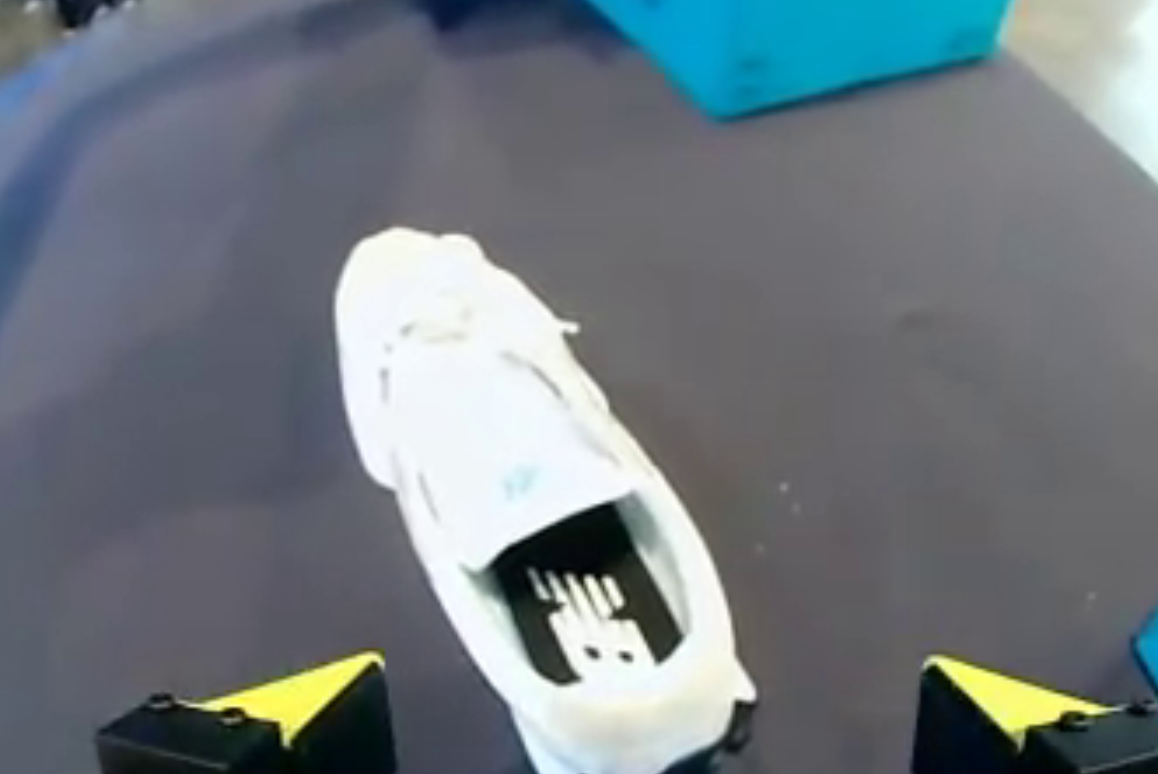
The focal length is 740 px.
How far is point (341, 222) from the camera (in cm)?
42.6
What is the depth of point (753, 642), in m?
0.306
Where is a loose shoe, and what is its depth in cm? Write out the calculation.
Pixel: (526, 488)
Opposite edges: (424, 572), (643, 448)
Size in the image = √((643 − 424)² + (572 − 448)²) = 252 px
True size ≈ 8.7 cm
Distance from the camera = focal length × true size / size in the image = 740 × 8.7 / 252 = 25.5 cm
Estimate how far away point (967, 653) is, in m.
0.304
